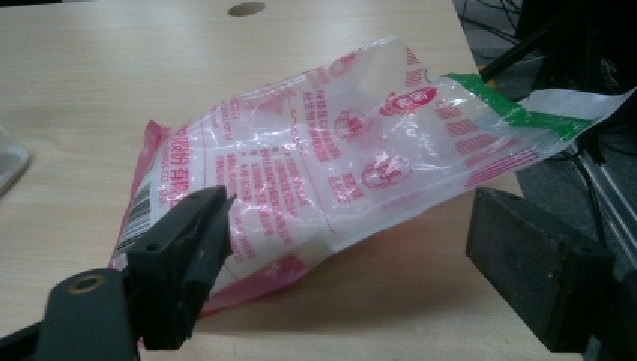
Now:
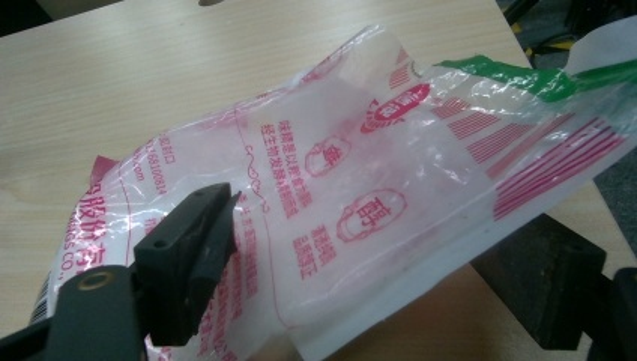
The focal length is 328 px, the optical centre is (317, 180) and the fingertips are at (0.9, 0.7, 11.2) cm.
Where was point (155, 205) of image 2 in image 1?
[223, 146]
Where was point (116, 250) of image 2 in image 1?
[197, 174]
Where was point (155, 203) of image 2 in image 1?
[223, 146]
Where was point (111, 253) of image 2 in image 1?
[193, 175]
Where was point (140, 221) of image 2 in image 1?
[212, 157]
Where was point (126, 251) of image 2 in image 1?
[204, 176]
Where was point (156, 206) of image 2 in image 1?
[224, 147]
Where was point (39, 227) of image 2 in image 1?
[82, 172]
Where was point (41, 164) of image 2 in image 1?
[78, 123]
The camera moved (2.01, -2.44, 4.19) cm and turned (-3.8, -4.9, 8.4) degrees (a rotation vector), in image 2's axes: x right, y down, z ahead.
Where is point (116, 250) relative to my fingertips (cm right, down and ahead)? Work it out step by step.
Same point in image 1: (197, 174)
Lens distortion: small
Without the rotation = (197, 174) rotated by (3.8, 4.9, -8.4) degrees = (226, 168)
Disparity in x = 226 - 116 = 110 px
Pixels from centre = 226 - 317 = -91 px
Depth = (focal length * move right - pixels from centre * move ahead) / disparity = (328 * 2.01 - (-91) * 4.19) / 110 = (659.28 - (-381.29)) / 110 = 1040.57 / 110 = 9.5 cm
Right of the camera = (x - centre x) * depth / focal length = (116 - 317) * 9.5 / 328 = -5.8 cm
Down from the camera = (y - centre y) * depth / focal length = (250 - 180) * 9.5 / 328 = 2.0 cm
Offset = (right, down, depth) - fingertips = (-5.8, 2.0, 9.5) - (0.9, 0.7, 11.2) = (-6.7, 1.3, -1.7) cm
Between the fingers? no
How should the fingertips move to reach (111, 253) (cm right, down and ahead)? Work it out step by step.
Same point in image 1: (193, 175)
Lens distortion: small
Without the rotation = (193, 175) rotated by (3.8, 4.9, -8.4) degrees = (223, 169)
Disparity in x = 223 - 111 = 112 px
Pixels from centre = 223 - 317 = -94 px
Depth = (focal length * move right - pixels from centre * move ahead) / disparity = (328 * 2.01 - (-94) * 4.19) / 112 = (659.28 - (-393.86)) / 112 = 1053.14 / 112 = 9.4 cm
Right of the camera = (x - centre x) * depth / focal length = (111 - 317) * 9.4 / 328 = -5.9 cm
Down from the camera = (y - centre y) * depth / focal length = (253 - 180) * 9.4 / 328 = 2.1 cm
Offset = (right, down, depth) - fingertips = (-5.9, 2.1, 9.4) - (0.9, 0.7, 11.2) = (-6.8, 1.4, -1.8) cm
Between the fingers? no
